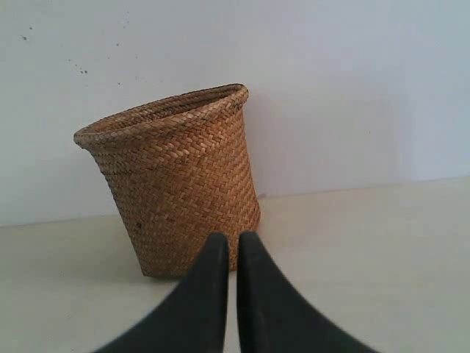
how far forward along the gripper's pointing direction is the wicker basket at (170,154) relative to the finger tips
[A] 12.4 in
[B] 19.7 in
A
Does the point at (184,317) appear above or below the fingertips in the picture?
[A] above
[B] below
B
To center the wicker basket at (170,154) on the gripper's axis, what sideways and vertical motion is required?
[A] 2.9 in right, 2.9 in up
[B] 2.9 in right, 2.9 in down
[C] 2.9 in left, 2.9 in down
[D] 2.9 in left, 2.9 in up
C
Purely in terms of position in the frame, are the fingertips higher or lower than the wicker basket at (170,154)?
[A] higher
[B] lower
B
